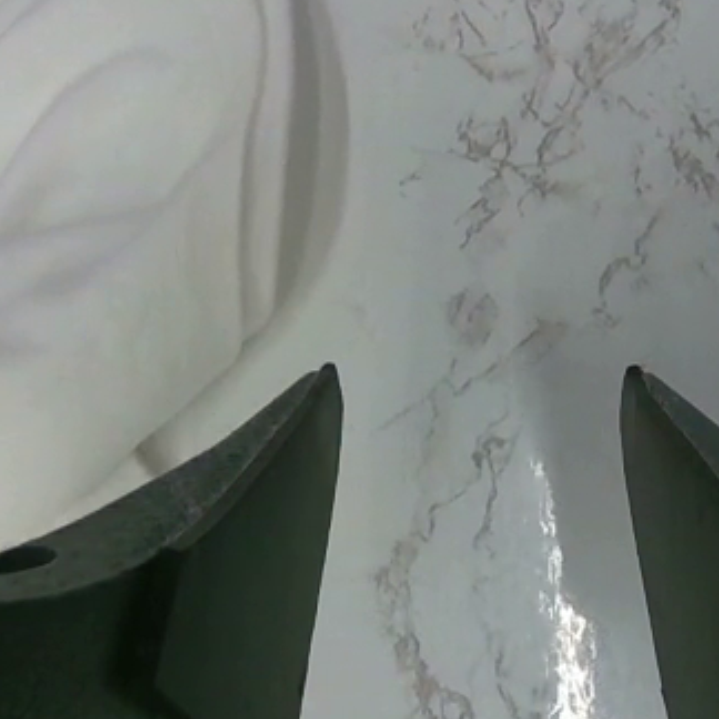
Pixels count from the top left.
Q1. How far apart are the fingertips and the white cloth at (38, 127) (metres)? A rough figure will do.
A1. around 0.19 meters

